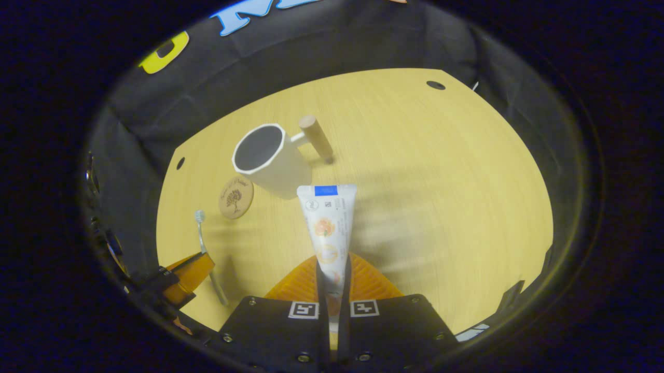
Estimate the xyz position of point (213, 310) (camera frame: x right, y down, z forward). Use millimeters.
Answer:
(-240, 257, 223)

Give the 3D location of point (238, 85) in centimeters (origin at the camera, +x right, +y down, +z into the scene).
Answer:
(-31.8, -47.6, 40.8)

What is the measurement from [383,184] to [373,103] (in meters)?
0.20

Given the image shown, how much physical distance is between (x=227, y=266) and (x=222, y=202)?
5.17 inches

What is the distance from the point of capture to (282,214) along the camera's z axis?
0.809ft

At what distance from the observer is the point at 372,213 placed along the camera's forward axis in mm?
218

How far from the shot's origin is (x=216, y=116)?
510mm

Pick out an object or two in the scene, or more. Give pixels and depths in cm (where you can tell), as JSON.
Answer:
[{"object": "wooden desktop", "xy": [441, 197], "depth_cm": 20.2}, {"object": "wooden peg handle", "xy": [315, 137]}, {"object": "coaster", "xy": [236, 197], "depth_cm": 27.5}, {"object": "toothbrush", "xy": [200, 216]}, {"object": "white cup", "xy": [267, 163]}, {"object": "white toothpaste tube", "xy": [327, 223], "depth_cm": 10.5}]

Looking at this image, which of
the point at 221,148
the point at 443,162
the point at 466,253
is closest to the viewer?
the point at 466,253

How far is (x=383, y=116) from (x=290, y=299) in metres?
0.32

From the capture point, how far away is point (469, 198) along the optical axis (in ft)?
0.61

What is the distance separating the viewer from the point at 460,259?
169 millimetres

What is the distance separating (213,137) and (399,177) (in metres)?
0.48

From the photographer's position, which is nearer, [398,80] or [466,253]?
[466,253]

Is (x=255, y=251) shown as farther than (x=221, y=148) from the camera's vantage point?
No

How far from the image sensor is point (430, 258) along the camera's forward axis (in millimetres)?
182

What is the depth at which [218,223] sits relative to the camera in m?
0.27

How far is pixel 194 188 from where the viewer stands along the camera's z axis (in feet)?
1.03
